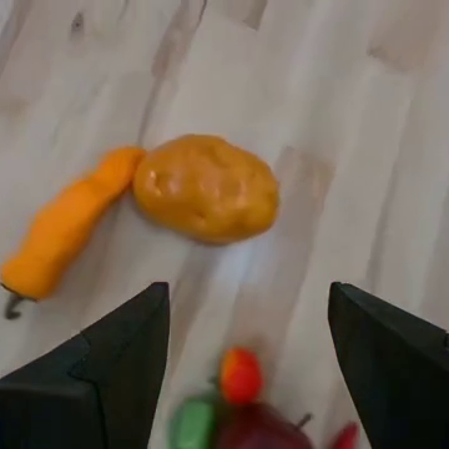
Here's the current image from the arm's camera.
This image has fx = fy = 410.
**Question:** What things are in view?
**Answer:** Orange pepper, potato-like item, small red-orange item, green item, dark red item, bright red tip, black gripper fingers, wooden surface

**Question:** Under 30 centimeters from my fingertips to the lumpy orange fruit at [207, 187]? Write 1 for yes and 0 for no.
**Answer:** 1

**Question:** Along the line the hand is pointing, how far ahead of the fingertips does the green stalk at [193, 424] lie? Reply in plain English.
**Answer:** About 9.9 centimeters, forward only.

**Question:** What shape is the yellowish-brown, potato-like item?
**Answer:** It is a lumpy oval.

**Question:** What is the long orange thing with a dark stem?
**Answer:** It looks like an orange pepper.

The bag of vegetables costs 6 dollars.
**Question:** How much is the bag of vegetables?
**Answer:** 6 dollars

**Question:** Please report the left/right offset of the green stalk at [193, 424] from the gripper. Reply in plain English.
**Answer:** 2.3 centimeters to the left, approximately.

